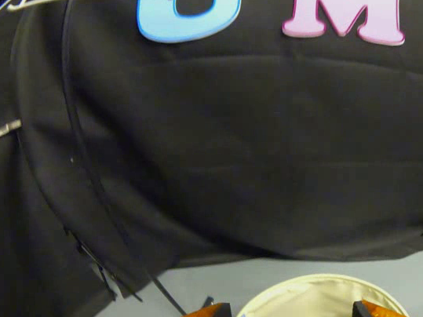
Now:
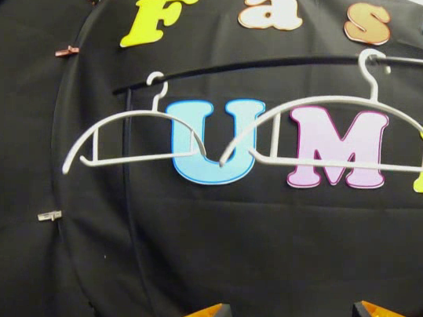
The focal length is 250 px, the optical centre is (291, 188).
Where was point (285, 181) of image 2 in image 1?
[280, 29]
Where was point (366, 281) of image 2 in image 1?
[380, 164]
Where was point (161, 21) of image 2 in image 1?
out of view
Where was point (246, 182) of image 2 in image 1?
[231, 32]
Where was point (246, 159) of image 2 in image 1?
[230, 7]
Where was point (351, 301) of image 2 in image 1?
[364, 192]
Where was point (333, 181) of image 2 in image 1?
[342, 31]
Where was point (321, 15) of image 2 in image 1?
out of view
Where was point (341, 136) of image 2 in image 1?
out of view
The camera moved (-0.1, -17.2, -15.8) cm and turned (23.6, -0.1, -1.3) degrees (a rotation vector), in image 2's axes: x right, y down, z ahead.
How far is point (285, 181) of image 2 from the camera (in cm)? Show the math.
Same point in image 1: (280, 29)
Lens distortion: too large to triangulate
Depth by eye: about 76.5 cm
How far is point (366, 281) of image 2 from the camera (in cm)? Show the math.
Same point in image 1: (380, 164)
Lens distortion: too large to triangulate
Depth by eye: about 87.0 cm
